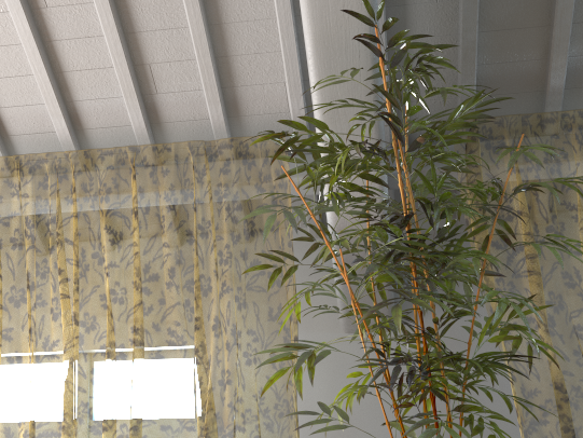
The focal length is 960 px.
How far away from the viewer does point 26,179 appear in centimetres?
1315

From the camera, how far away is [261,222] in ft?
40.9

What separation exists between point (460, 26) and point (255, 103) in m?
1.12

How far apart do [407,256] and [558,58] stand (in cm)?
175

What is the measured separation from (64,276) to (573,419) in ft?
40.4

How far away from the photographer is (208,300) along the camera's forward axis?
1239cm

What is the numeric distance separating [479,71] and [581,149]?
238 inches

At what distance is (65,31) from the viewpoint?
184 inches

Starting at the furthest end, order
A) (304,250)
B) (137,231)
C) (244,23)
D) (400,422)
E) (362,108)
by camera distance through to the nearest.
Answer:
(137,231), (304,250), (244,23), (362,108), (400,422)

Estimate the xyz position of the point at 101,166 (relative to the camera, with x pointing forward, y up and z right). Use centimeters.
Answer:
(1295, 72, -260)

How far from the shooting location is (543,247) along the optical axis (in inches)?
427

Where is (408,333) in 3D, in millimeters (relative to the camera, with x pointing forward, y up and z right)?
(3751, -439, 447)

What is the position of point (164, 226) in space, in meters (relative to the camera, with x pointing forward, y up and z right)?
(11.86, -0.09, -1.59)

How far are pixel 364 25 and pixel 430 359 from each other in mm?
1393

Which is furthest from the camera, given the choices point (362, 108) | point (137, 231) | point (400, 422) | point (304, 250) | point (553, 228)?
point (137, 231)

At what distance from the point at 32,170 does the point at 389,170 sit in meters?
10.6

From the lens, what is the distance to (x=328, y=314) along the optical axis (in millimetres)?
5617

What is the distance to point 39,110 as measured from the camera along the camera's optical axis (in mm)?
5064

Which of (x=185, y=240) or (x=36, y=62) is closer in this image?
(x=36, y=62)

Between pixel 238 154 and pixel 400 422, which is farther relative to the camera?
pixel 238 154

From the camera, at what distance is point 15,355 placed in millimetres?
13210

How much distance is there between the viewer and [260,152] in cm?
1172

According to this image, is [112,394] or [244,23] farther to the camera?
[112,394]
